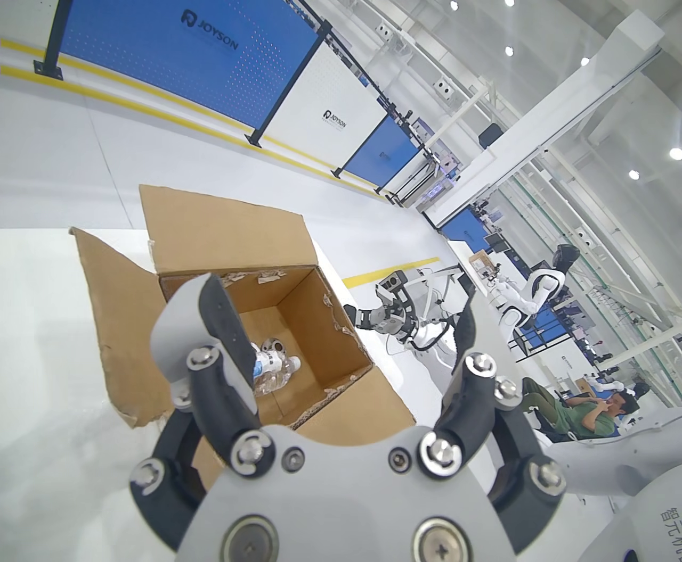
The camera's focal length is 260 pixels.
Question: What's the distance from my viewpoint to the spot at x=113, y=437? Tell me briefly.
Answer: I'd estimate 0.30 metres.

Question: From the camera, how far is the spot at x=317, y=206? Tell me briefly.
Answer: Its depth is about 2.71 metres.

Question: What distance separates the spot at x=140, y=353 from the camera? Tell me briefly.
Answer: It's about 0.24 metres away.

Question: Quick sanity check: the spot at x=384, y=182 more than 6 metres out from the camera? Write 1 for yes and 0 for no.
Answer: 0

Question: Is the spot at x=355, y=262 more than 2 metres from where the picture was taken? Write 1 for yes and 0 for no.
Answer: 1

Question: Is distance camera to the spot at x=526, y=232 smaller than 17 metres? Write 1 for yes and 0 for no.
Answer: 1

